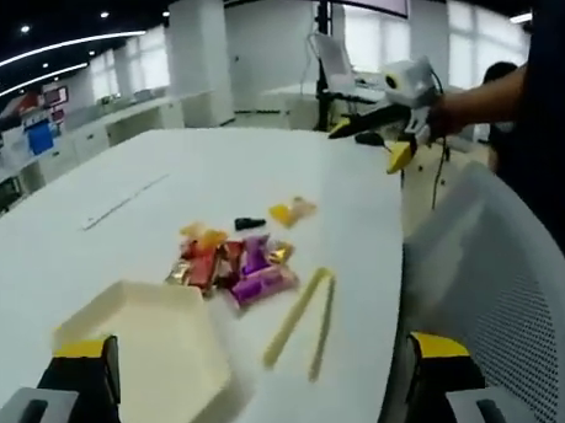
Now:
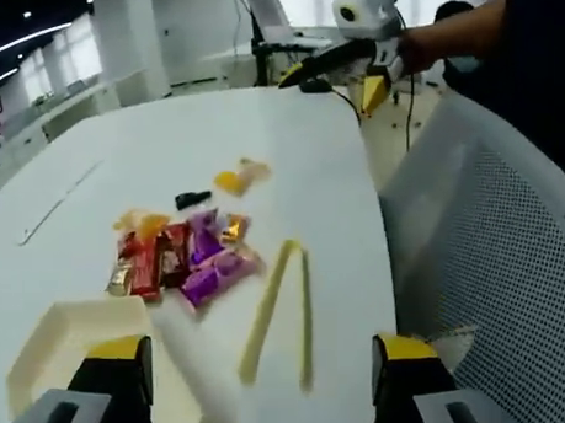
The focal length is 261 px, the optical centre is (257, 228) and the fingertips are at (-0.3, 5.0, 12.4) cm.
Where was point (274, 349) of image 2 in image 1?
[294, 346]
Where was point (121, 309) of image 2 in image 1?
[178, 295]
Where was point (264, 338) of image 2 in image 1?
[288, 337]
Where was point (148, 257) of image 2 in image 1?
[207, 261]
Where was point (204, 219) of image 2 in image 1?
[258, 241]
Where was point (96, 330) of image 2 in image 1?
[150, 308]
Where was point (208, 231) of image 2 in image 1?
[260, 251]
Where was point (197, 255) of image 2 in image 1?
[248, 267]
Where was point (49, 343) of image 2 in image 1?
[104, 311]
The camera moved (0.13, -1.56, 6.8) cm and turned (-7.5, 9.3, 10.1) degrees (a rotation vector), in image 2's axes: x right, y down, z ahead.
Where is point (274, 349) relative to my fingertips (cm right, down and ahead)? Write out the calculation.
Match in image 1: (294, 346)
Lens distortion: small
Corrected for the turn = (294, 346) rotated by (7.5, -9.3, -10.1) degrees = (267, 302)
Disparity in y = 302 - 349 = -47 px
Pixels from centre = 302 - 228 = 74 px
Depth = (focal length * move down - pixels from centre * move ahead) / disparity = (261 * (-1.56) - 74 * 6.8) / (-47) = (-407.16 - 503.2) / (-47) = -910.36 / (-47) = 19.4 cm
Right of the camera ~ 1.4 cm
Down from the camera ~ 9.7 cm
From the fingertips = (right, down, depth) - fingertips = (1.4, 9.7, 19.4) - (-0.3, 5.0, 12.4) = (1.7, 4.7, 7.0) cm
Between the fingers? no
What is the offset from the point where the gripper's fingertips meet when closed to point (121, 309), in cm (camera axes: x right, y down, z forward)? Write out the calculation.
Match in image 1: (178, 295)
Lens distortion: too large to triangulate
Depth ~ 20.6 cm
Right of the camera ~ -12.4 cm
Down from the camera ~ 7.3 cm
From the fingertips = (right, down, depth) - fingertips = (-12.4, 7.3, 20.6) - (-0.3, 5.0, 12.4) = (-12.1, 2.3, 8.2) cm
Between the fingers? no
